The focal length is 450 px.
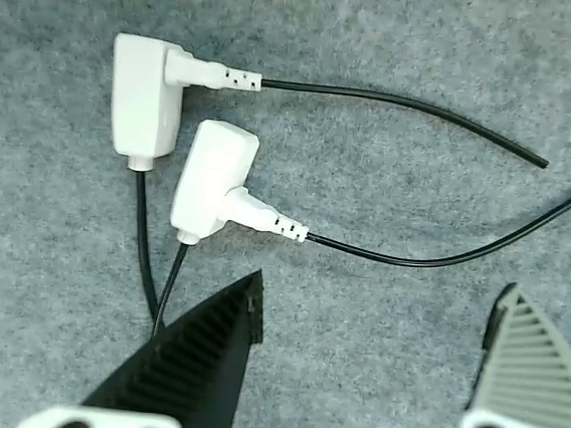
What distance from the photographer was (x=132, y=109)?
0.605ft

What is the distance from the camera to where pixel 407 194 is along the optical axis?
0.20 m

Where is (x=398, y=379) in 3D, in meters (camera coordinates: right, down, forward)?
(0.055, 0.080, 0.220)

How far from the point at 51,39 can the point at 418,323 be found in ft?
0.71

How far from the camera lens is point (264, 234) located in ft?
0.71

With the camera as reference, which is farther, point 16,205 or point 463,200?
point 16,205

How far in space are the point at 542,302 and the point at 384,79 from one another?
0.12 meters

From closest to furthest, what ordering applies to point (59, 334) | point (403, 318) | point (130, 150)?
point (130, 150) < point (403, 318) < point (59, 334)

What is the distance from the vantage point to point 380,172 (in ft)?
0.67

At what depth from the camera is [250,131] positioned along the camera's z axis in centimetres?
20.9

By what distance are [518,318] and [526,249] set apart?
112mm

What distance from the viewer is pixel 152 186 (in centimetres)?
22.0

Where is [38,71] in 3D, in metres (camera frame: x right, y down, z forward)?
(-0.117, -0.068, 0.217)

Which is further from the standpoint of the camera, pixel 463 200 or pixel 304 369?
pixel 304 369

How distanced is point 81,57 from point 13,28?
0.04m

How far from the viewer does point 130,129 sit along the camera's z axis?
187 mm

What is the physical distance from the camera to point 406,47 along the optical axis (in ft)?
0.64

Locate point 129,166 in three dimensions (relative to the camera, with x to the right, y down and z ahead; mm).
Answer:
(-69, -21, 200)

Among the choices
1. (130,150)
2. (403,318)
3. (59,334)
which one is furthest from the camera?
(59,334)

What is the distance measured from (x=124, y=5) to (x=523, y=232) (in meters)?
0.20

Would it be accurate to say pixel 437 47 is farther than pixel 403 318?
No

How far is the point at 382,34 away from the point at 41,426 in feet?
0.60

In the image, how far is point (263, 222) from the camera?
0.19 meters
